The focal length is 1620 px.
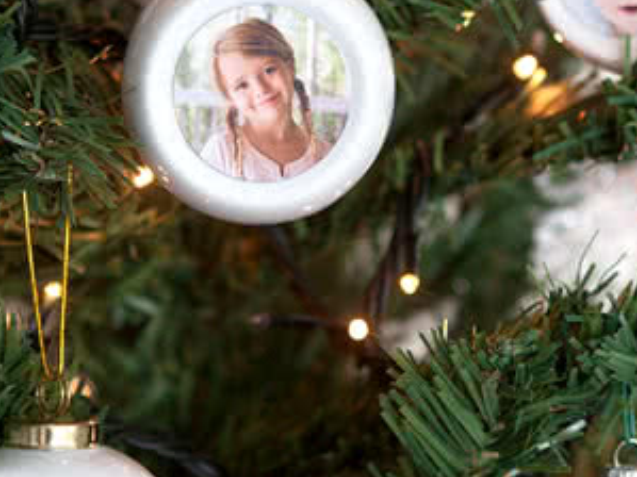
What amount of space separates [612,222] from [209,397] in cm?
20

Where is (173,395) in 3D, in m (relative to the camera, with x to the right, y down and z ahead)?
(-0.07, 0.07, 0.75)

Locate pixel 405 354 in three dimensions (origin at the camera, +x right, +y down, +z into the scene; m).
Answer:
(0.03, 0.04, 0.50)

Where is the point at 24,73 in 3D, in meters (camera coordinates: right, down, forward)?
(-0.09, -0.05, 0.47)

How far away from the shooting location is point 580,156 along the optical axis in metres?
0.57

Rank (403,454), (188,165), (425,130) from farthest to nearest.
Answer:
(425,130)
(403,454)
(188,165)

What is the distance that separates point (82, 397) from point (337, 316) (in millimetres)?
165

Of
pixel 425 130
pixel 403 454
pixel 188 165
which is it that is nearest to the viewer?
pixel 188 165

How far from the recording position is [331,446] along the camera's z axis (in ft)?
2.15

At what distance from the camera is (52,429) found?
0.49 meters

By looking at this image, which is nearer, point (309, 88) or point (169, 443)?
point (309, 88)

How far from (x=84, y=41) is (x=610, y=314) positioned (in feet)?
0.65

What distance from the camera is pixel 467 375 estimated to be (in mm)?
492

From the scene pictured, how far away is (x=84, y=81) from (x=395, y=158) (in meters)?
0.16

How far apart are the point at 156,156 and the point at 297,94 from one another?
44mm

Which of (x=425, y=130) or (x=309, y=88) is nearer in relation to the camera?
(x=309, y=88)

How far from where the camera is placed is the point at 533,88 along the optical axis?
642 mm

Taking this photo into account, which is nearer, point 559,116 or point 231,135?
point 231,135

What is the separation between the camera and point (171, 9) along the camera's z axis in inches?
18.3

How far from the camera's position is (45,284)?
0.58m

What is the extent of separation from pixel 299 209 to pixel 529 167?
0.48 ft

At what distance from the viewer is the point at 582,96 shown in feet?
2.10

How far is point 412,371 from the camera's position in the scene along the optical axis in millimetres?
496
